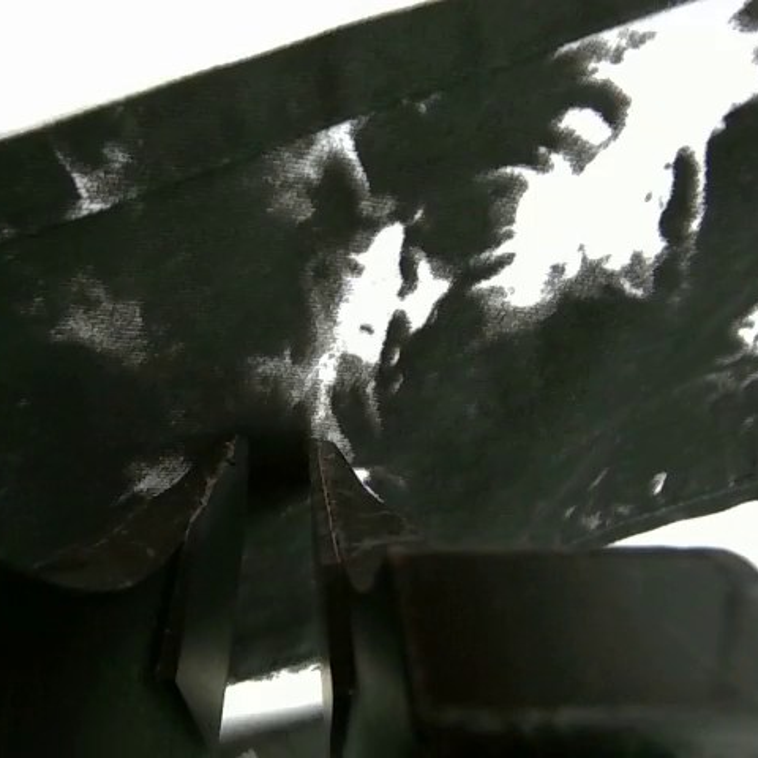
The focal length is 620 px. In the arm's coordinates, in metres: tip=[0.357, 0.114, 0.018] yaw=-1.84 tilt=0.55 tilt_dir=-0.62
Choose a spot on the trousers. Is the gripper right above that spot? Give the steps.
Trousers: pixel (43, 363)
Where the gripper would land: (275, 449)
Error right in the image: about -0.051 m
Error up in the image: about 0.025 m
Image right, in the arm's axes = (cos(yaw), sin(yaw)) = (cos(-1.84), sin(-1.84)) = (-0.266, -0.964)
Image up, in the arm's axes = (-sin(yaw), cos(yaw)) = (0.964, -0.266)
Move = error right * image right + error up * image up = -0.051 * (-0.266, -0.964) + 0.025 * (0.964, -0.266) = (0.038, 0.043) m
New position = tip + move = (0.357, 0.114) + (0.038, 0.043) = (0.395, 0.157) m
Length of the move = sqrt(0.038^2 + 0.043^2) = 0.057 m
Lined up (within 0.02 m)? 0.057 >= 0.02, so no
